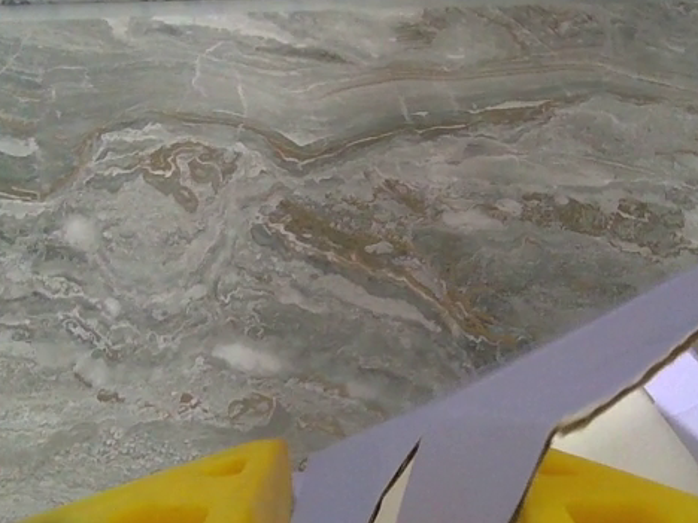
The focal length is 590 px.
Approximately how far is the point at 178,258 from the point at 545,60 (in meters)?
0.320

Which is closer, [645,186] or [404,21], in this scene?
[645,186]

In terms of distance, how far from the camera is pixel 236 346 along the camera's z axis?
0.958ft

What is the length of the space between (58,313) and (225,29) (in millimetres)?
226

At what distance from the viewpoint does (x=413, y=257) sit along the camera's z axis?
336 mm

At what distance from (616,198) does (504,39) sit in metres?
0.159

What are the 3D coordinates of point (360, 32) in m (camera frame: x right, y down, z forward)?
(0.008, -0.168, 0.426)

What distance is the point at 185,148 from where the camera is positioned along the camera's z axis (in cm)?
34.7

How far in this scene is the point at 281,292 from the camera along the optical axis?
1.019ft

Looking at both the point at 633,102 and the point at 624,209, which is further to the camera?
the point at 633,102

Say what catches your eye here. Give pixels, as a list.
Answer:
- box (551,386)

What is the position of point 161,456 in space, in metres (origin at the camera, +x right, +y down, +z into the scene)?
(-0.082, 0.086, 0.261)

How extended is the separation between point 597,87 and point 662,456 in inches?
11.05

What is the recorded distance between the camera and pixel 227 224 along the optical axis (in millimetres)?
326

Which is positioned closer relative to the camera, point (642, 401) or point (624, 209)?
point (642, 401)

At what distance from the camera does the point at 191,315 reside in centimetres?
29.6

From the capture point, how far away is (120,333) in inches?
11.25

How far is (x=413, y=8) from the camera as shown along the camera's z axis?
45.1cm
